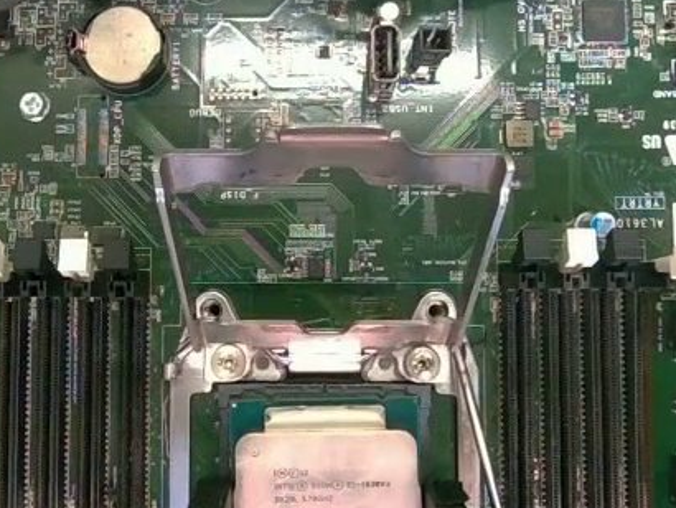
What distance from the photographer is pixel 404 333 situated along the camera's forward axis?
160 mm

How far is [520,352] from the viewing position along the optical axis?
0.536ft

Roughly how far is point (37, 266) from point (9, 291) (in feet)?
0.04

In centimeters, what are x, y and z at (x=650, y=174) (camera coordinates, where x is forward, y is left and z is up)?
(17.0, -7.8, 2.0)

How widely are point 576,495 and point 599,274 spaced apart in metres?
0.05

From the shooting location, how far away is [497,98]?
169 mm

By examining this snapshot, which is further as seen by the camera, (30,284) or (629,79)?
(629,79)

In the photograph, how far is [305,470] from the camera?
0.498 ft

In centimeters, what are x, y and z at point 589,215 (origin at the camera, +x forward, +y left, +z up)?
(16.5, -6.2, 1.0)

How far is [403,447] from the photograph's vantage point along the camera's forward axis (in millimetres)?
155

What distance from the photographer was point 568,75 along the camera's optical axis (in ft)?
0.56

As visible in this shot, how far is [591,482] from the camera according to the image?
16.2cm

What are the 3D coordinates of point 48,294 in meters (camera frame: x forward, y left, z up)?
(0.154, 0.070, -0.010)

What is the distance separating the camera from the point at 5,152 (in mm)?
161

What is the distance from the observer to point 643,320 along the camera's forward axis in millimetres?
161

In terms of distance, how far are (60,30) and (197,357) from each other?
91 millimetres

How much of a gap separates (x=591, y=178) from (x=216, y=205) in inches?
3.72

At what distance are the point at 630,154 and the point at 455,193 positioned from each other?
0.05 meters

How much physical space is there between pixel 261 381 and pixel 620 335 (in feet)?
0.29
